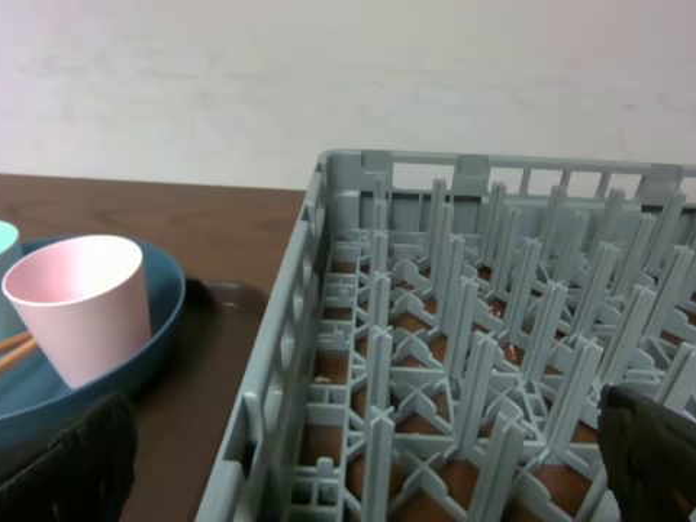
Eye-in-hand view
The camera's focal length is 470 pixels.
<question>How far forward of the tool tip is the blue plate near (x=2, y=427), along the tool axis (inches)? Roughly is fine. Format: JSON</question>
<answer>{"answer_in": 4}</answer>
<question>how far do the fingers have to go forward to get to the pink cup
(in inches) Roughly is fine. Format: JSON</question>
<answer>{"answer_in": 6}</answer>
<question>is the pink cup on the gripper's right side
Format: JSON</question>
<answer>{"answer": false}</answer>
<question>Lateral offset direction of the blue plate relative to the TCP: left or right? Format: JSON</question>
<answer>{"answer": "left"}</answer>
